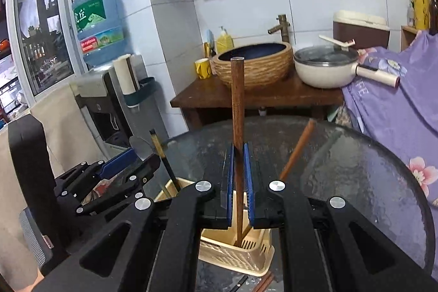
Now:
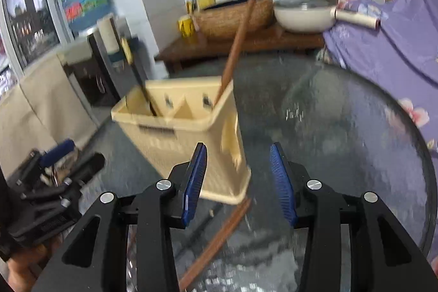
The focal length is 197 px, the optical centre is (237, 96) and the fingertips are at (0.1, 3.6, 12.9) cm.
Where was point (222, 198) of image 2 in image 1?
[248, 272]
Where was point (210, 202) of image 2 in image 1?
[236, 274]
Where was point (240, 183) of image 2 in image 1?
[265, 262]
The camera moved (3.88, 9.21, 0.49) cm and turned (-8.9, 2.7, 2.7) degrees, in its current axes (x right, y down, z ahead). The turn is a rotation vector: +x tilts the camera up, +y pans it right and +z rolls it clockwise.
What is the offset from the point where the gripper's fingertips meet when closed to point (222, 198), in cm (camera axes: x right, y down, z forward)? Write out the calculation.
Same point in image 1: (248, 272)
Lens distortion: too large to triangulate
Depth by eye ≈ 25.2 cm
Right of the camera ≈ -2.0 cm
Down from the camera ≈ 14.4 cm
Offset = (right, down, depth) - fingertips = (-2.0, 14.4, 25.2) - (0.1, 3.6, 12.9) = (-2.1, 10.8, 12.3) cm
Would the fingertips close on that exact spot? no
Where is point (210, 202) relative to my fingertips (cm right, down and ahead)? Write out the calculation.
Same point in image 1: (236, 274)
Lens distortion: too large to triangulate
Depth by eye ≈ 25.6 cm
Right of the camera ≈ -3.9 cm
Down from the camera ≈ 15.4 cm
Offset = (right, down, depth) - fingertips = (-3.9, 15.4, 25.6) - (0.1, 3.6, 12.9) = (-4.0, 11.8, 12.7) cm
Would the fingertips close on that exact spot? no
